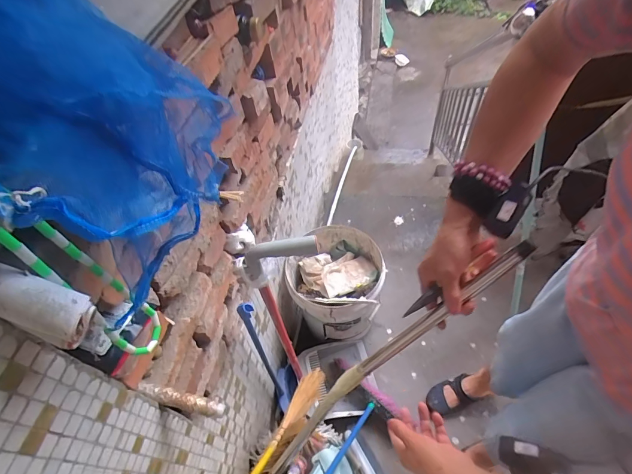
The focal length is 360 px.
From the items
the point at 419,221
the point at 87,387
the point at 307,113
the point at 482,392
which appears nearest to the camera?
the point at 87,387

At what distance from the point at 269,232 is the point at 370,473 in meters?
0.750

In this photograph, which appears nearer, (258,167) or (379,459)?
(258,167)

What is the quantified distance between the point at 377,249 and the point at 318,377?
0.443 meters

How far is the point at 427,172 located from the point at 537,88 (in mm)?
1900

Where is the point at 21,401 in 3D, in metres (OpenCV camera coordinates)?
(-0.274, 0.153, 0.335)

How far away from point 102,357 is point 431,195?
1636 millimetres

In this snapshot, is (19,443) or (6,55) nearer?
(6,55)

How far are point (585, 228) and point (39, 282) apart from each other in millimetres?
1498

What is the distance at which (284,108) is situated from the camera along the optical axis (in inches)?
43.52

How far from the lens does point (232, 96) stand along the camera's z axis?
77.6 cm

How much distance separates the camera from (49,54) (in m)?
0.271

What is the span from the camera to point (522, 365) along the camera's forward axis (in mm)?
763

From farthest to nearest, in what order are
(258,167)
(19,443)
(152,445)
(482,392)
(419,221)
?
(419,221)
(482,392)
(258,167)
(152,445)
(19,443)

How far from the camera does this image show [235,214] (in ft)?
2.686

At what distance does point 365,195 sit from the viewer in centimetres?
191.1

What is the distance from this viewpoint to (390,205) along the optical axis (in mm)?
1840

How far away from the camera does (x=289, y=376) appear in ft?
4.187

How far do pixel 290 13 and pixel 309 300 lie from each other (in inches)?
35.02

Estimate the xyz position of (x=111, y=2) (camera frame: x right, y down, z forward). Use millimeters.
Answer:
(-324, -372, 572)

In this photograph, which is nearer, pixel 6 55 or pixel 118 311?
pixel 6 55

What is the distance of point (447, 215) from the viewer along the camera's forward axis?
47.2 centimetres

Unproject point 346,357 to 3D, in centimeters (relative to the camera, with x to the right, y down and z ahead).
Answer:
(11.0, 43.8, 131.2)
